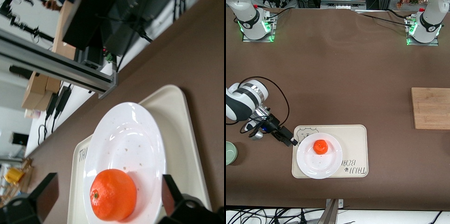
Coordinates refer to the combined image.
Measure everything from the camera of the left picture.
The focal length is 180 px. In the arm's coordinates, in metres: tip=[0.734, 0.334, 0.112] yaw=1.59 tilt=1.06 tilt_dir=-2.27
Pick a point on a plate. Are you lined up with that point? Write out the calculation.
Plate: at (129, 140)
Where the gripper would land if lowered straight down: (185, 185)
Error right in the image ≈ -0.101 m
Error up in the image ≈ 0.088 m
Image right, in the arm's axes = (cos(yaw), sin(yaw)) = (cos(1.59), sin(1.59)) = (-0.019, 1.000)
Image up, in the arm's axes = (-sin(yaw), cos(yaw)) = (-1.000, -0.019)
Move = error right × image right + error up × image up = -0.101 × (-0.019, 1.000) + 0.088 × (-1.000, -0.019) = (-0.086, -0.103) m
Goal = tip + move = (0.734, 0.334) + (-0.086, -0.103) = (0.648, 0.231) m
Distance to move = √((-0.086)² + (-0.103)²) = 0.134 m
Lined up (within 0.02 m)? 0.134 ≥ 0.02, so no
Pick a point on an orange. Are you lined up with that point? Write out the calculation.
Orange: at (113, 194)
Where the gripper would land if lowered straight down: (185, 185)
Error right in the image ≈ -0.088 m
Error up in the image ≈ -0.006 m
Image right, in the arm's axes = (cos(yaw), sin(yaw)) = (cos(1.59), sin(1.59)) = (-0.019, 1.000)
Image up, in the arm's axes = (-sin(yaw), cos(yaw)) = (-1.000, -0.019)
Move = error right × image right + error up × image up = -0.088 × (-0.019, 1.000) + (-0.006) × (-1.000, -0.019) = (0.008, -0.088) m
Goal = tip + move = (0.734, 0.334) + (0.008, -0.088) = (0.742, 0.246) m
Distance to move = √(0.008² + (-0.088)²) = 0.088 m
Lined up (within 0.02 m)? 0.088 ≥ 0.02, so no
